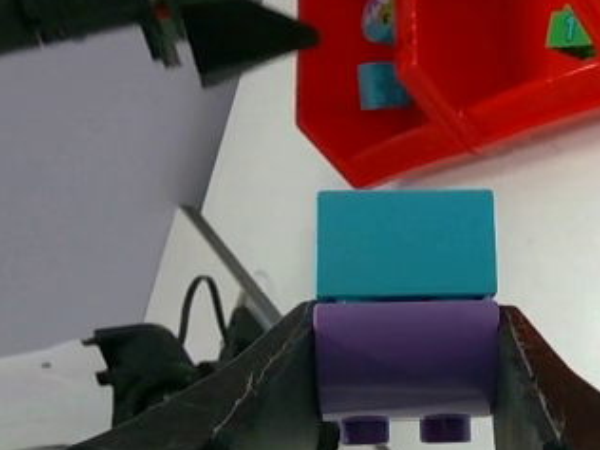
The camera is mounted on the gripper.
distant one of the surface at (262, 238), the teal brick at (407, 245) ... The surface at (262, 238).
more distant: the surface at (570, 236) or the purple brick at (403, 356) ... The surface at (570, 236).
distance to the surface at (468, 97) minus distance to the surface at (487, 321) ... 291 mm.
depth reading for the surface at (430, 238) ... 133 mm.
